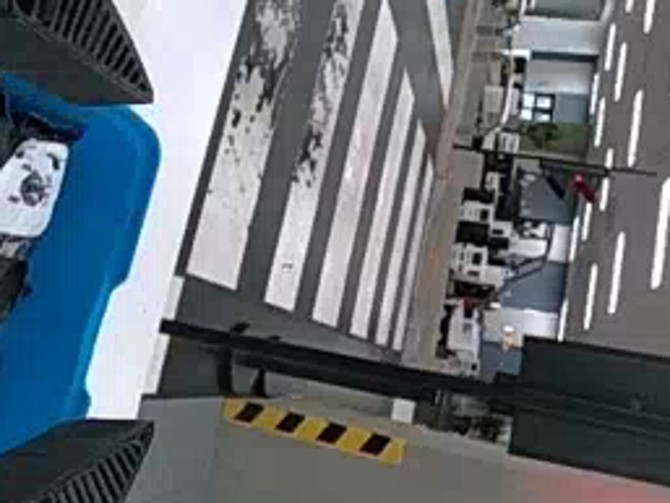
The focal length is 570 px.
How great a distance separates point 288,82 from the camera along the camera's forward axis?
8.534 feet

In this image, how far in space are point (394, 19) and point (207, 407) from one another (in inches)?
122.96

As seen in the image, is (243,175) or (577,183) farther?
(577,183)

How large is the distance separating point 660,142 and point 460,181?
8.578ft

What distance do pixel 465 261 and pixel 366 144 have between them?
6.067 m

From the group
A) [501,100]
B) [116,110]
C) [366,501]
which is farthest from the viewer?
[501,100]

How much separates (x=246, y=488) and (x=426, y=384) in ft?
3.900

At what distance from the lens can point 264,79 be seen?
2.375 m

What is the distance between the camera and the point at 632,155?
8680mm

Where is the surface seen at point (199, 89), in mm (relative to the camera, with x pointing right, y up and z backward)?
(-146, 175, -620)

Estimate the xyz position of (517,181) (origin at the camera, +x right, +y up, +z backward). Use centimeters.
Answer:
(326.6, 125.9, -1001.1)

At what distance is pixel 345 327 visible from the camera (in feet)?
13.626

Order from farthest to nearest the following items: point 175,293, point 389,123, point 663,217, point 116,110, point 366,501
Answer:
point 663,217 → point 389,123 → point 366,501 → point 175,293 → point 116,110

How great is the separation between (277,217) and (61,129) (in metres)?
2.338

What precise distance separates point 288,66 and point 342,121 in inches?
33.68

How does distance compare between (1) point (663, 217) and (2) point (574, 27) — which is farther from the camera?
(2) point (574, 27)

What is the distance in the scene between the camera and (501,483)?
6.942 ft

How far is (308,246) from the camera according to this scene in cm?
317.5

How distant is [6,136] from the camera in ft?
1.140

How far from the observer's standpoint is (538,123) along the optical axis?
1119.7 centimetres

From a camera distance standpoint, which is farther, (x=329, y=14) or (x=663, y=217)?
(x=663, y=217)

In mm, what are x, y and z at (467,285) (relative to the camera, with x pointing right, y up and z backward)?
(2441, -624, -10296)

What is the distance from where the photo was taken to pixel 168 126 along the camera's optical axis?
58.2 centimetres
